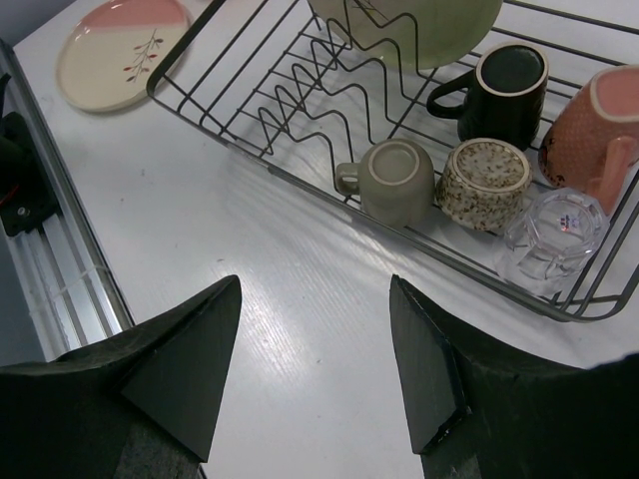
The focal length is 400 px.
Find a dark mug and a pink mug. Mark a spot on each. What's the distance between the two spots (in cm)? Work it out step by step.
Dark mug: at (502, 107), depth ≈ 29.5 cm
Pink mug: at (589, 150), depth ≈ 27.6 cm
Difference across the image ≈ 6.5 cm
Depth difference = 29.5 - 27.6 = 1.9 cm
Distance = √(difference across the image² + depth difference²) = √(6.5² + 1.9²) = 6.8 cm
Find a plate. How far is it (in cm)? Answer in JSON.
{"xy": [110, 55], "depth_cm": 56.0}
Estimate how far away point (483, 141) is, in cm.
32.2
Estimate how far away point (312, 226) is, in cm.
39.6
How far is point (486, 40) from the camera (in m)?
0.42
